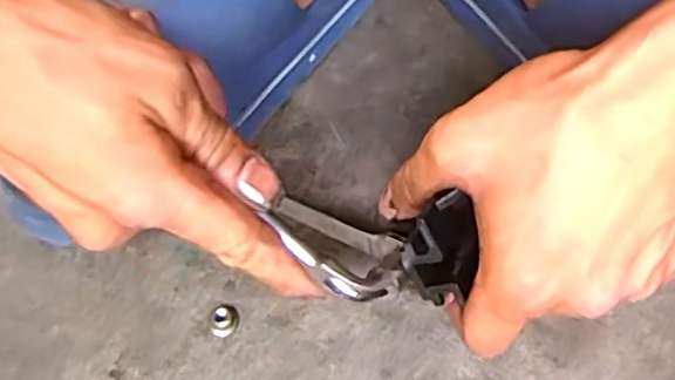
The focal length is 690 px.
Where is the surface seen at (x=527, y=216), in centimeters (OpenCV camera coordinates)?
(6.5, 0.9, 23.5)

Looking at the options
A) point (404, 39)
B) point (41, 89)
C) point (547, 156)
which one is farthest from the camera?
point (404, 39)

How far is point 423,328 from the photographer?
30.5 centimetres

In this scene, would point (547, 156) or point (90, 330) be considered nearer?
point (547, 156)

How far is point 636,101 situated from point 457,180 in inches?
2.59

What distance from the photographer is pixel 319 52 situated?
0.39 m

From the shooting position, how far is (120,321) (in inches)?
12.29

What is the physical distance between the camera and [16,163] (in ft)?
0.73

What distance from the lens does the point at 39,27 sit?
8.32 inches

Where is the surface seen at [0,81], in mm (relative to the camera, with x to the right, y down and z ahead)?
(-102, -33, 207)

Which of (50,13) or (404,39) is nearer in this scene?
(50,13)

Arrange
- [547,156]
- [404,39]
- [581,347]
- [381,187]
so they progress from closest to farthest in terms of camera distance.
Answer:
[547,156], [581,347], [381,187], [404,39]

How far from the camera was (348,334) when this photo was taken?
1.003ft

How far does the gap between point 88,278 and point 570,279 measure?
0.710 ft

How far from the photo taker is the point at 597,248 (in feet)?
0.77

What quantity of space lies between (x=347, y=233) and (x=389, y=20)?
0.16 m

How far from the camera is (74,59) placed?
212 millimetres

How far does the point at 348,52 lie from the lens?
39.4 centimetres

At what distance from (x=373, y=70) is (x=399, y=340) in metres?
0.16

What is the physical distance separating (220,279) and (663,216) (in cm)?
19.0

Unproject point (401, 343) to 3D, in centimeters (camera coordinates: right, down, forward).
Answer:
(2.8, 6.7, 30.3)

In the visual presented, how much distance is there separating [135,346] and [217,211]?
107 mm

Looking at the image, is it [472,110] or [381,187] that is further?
[381,187]
